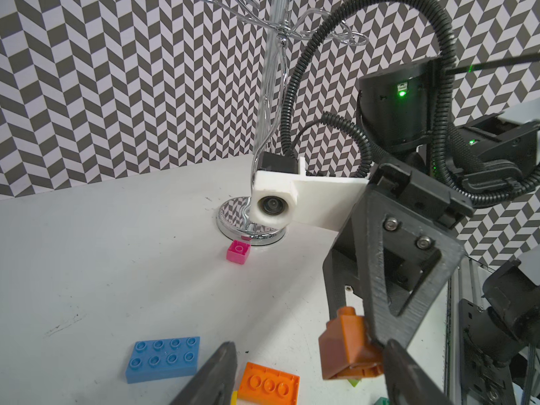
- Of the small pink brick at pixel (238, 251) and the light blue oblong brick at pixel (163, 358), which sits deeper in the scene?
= small pink brick
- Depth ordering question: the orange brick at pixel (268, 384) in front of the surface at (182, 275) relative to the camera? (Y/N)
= Y
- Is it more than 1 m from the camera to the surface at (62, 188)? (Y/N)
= N
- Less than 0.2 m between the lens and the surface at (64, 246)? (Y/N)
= N
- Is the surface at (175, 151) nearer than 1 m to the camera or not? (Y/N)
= Y
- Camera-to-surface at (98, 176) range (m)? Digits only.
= 0.536
